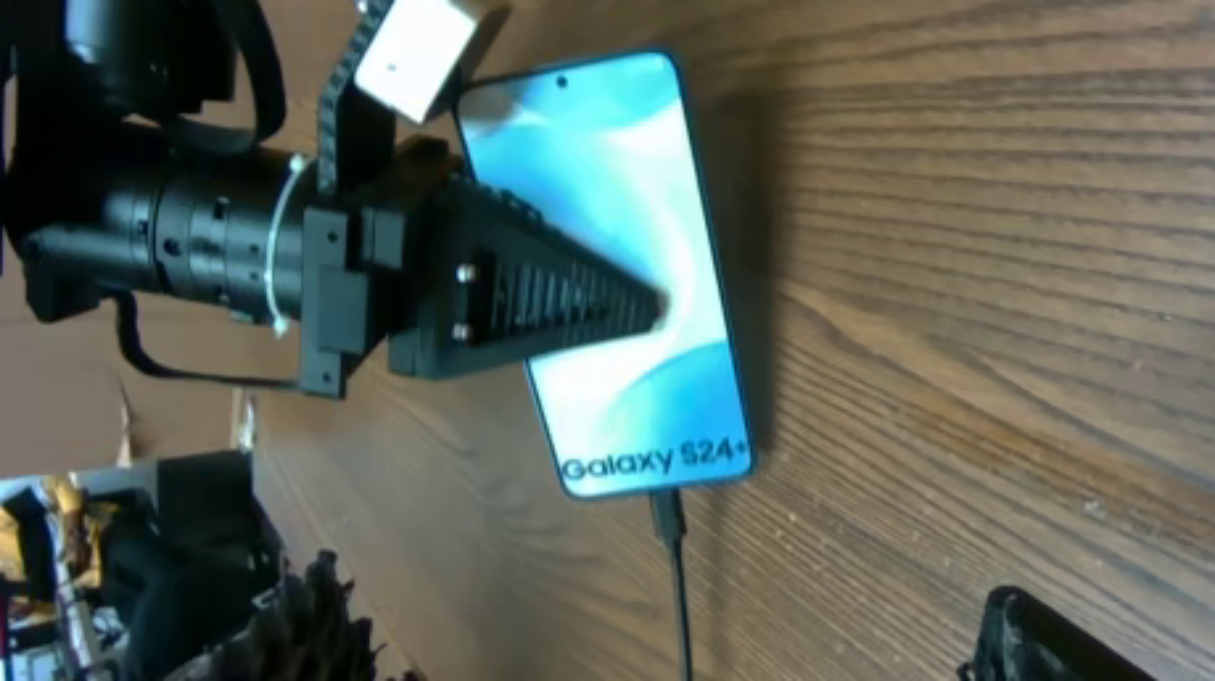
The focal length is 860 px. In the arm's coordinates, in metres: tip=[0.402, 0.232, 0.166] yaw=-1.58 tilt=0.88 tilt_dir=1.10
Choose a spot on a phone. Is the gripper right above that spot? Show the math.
Phone: at (577, 135)
Going straight down, the gripper lands at: (1199, 419)
Gap right in the picture ≈ -0.161 m
Gap up in the picture ≈ 0.076 m
Picture right, in the arm's axes = (cos(yaw), sin(yaw)) = (cos(-1.58), sin(-1.58)) = (-0.009, -1.000)
Picture up, in the arm's axes = (-sin(yaw), cos(yaw)) = (1.000, -0.009)
Move = gap right × picture right + gap up × picture up = -0.161 × (-0.009, -1.000) + 0.076 × (1.000, -0.009) = (0.077, 0.160) m
Target = tip + move = (0.402, 0.232) + (0.077, 0.160) = (0.479, 0.392) m
Length of the move = √(0.077² + 0.160²) = 0.178 m
Lined up (within 0.02 m)? 0.178 ≥ 0.02, so no
